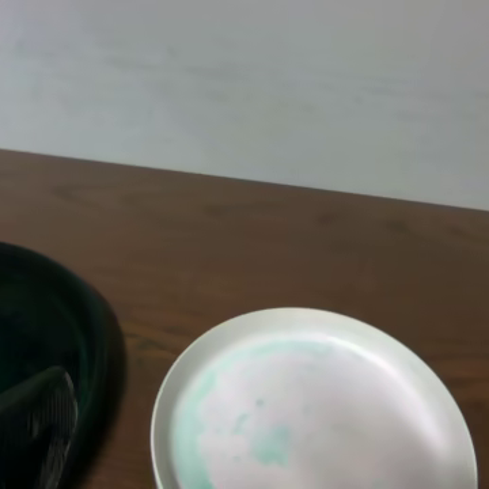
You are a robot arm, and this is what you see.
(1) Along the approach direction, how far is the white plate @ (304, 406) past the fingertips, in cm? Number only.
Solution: 14.4
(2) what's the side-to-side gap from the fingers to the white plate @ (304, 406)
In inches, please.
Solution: right 0.5
